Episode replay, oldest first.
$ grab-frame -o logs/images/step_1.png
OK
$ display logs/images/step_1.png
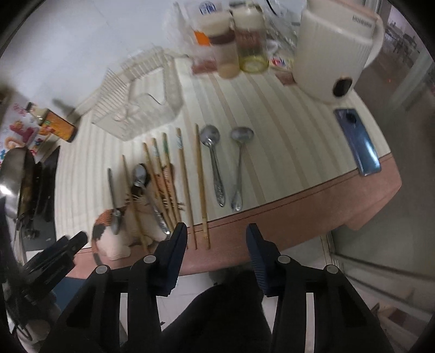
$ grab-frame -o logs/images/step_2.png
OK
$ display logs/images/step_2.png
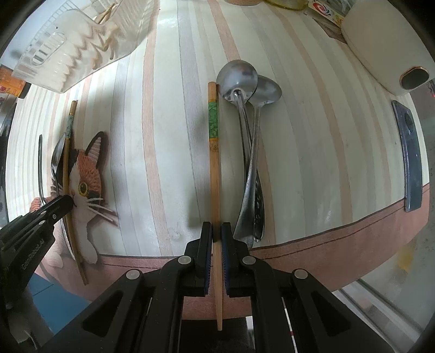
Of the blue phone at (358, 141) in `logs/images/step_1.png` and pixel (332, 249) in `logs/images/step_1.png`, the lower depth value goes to the blue phone at (358, 141) in `logs/images/step_1.png`.
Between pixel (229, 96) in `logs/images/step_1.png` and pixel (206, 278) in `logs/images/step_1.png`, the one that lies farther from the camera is pixel (206, 278) in `logs/images/step_1.png`.
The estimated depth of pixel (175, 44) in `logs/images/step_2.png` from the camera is 0.112 m.
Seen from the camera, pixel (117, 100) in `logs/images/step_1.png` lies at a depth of 0.396 m.
